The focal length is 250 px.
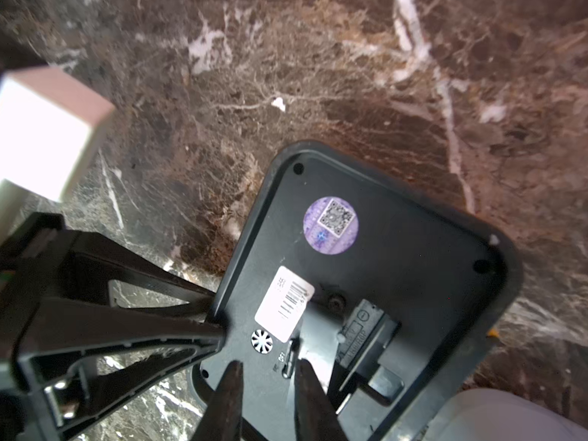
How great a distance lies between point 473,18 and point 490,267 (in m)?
0.100

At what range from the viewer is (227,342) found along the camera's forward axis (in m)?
0.134

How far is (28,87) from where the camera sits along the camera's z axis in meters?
0.060

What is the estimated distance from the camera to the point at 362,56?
0.135 m

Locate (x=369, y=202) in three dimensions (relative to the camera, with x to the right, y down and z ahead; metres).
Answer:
(0.030, -0.006, 0.106)

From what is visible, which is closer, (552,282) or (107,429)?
(552,282)

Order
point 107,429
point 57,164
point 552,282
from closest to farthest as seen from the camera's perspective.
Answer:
1. point 57,164
2. point 552,282
3. point 107,429

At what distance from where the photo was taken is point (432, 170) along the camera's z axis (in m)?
0.132

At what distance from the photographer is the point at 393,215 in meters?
0.104

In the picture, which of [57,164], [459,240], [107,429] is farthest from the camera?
[107,429]

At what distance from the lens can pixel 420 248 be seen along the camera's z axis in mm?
103

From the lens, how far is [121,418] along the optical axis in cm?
22.1

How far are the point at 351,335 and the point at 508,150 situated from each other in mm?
102

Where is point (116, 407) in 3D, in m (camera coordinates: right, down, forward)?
(-0.082, 0.080, 0.106)

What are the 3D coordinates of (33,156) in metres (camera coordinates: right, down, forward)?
(-0.070, -0.016, 0.061)

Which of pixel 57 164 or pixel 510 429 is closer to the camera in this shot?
pixel 57 164

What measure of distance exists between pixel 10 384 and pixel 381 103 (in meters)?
0.184

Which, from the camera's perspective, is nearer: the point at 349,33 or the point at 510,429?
the point at 510,429

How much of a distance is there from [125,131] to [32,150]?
0.481 feet

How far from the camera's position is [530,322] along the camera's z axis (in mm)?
127

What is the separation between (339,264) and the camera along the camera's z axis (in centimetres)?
11.2

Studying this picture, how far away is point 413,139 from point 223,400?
0.131 m

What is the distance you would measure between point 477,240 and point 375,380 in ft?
0.221
